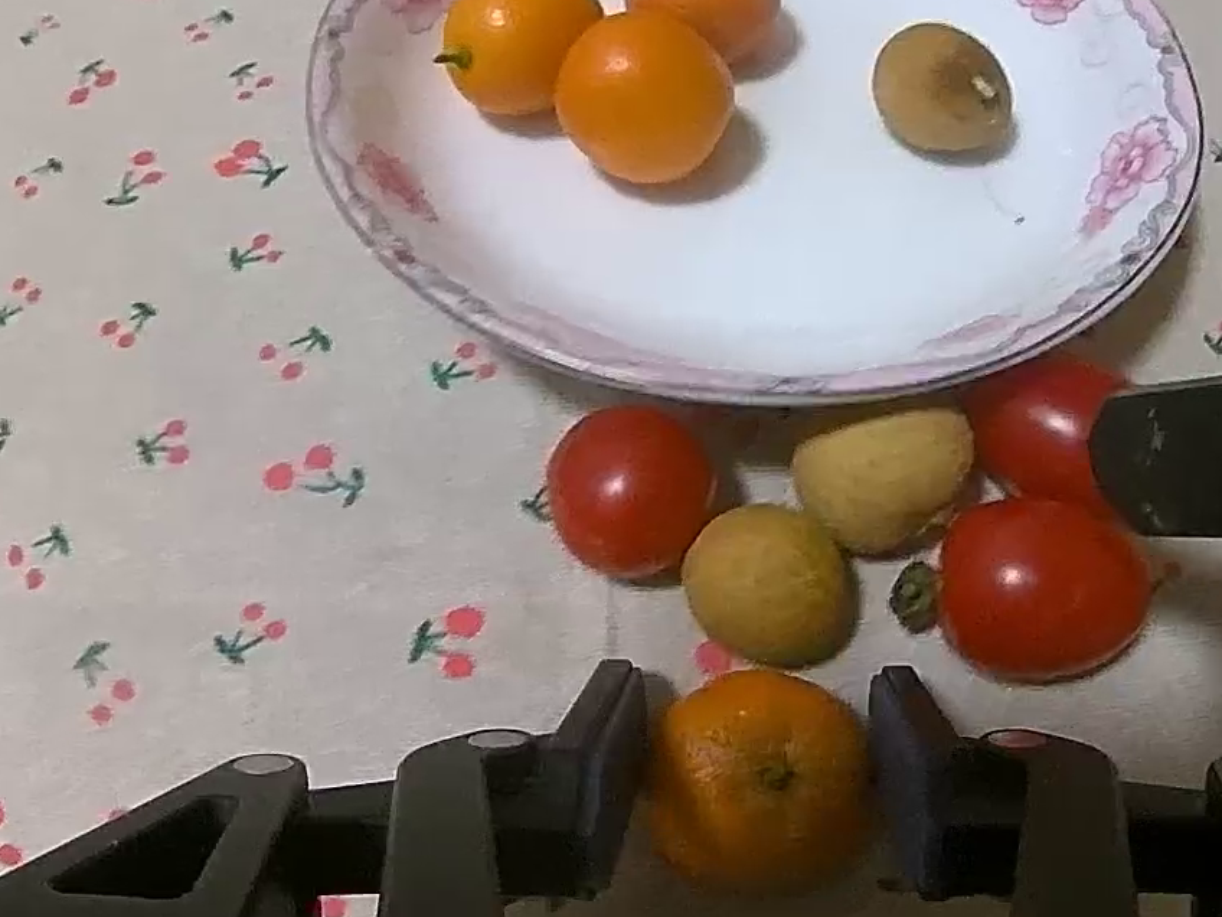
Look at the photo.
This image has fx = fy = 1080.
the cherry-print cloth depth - 0.192 m
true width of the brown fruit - 0.029 m
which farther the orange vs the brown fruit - the brown fruit
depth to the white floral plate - 0.211 m
